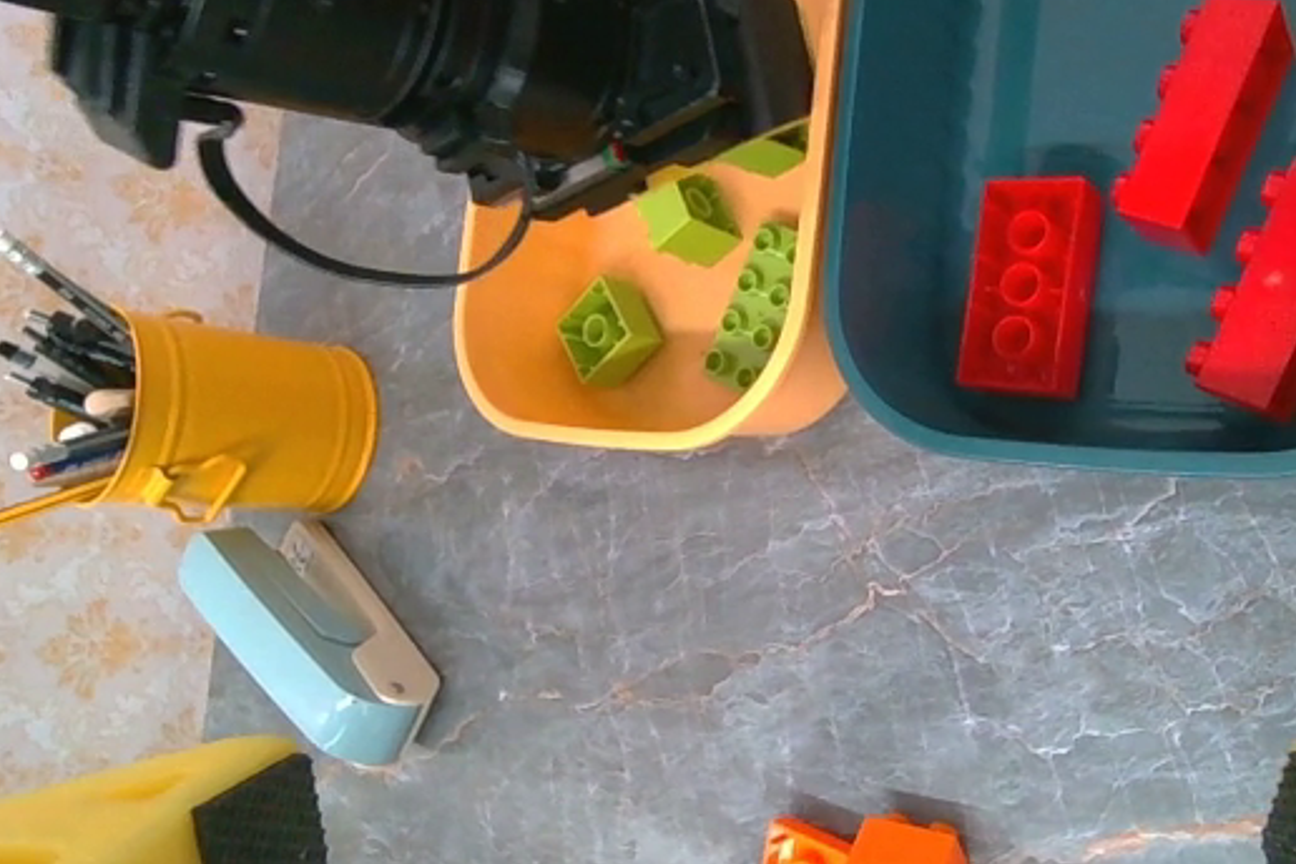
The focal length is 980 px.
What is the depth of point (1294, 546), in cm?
26.7
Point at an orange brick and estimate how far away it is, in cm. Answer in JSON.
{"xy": [804, 860], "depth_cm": 32.7}
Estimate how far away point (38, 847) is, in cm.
6.9
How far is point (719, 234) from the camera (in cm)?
37.3
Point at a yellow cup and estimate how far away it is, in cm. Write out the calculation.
Pixel: (252, 420)
Opposite edges: (137, 409), (370, 459)
Apparent span = √((370 - 137)² + (459 - 409)²) = 238 px
Real span ≈ 11.1 cm
Depth = focal length · real span / apparent span = 980 · 11.1 / 238 = 45.7 cm
